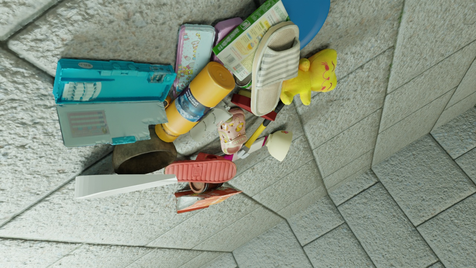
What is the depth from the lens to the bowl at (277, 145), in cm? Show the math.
Opposite edges: (279, 130), (279, 161)
True size parallel to the image plane ≈ 11.5 cm
Size in the image = 161 - 130 = 31 px
Focal length ≈ 340 px
Distance from the camera = focal length · true size / size in the image = 340 · 11.5 / 31 = 126.1 cm
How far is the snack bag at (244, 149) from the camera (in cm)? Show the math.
Opposite edges: (225, 158), (267, 136)
True size parallel to the image plane ≈ 17.6 cm
Size in the image = √((267 - 225)² + (158 - 136)²) = 47 px
Distance from the camera = focal length · true size / size in the image = 340 · 17.6 / 47 = 127.3 cm
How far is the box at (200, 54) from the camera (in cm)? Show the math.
Opposite edges: (240, 18), (173, 98)
True size parallel to the image plane ≈ 23.4 cm
Size in the image = √((240 - 173)² + (98 - 18)²) = 104 px
Distance from the camera = focal length · true size / size in the image = 340 · 23.4 / 104 = 76.5 cm
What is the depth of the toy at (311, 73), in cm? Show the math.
Opposite edges: (279, 97), (336, 60)
True size parallel to the image plane ≈ 19.2 cm
Size in the image = √((336 - 279)² + (97 - 60)²) = 68 px
Distance from the camera = focal length · true size / size in the image = 340 · 19.2 / 68 = 96.0 cm
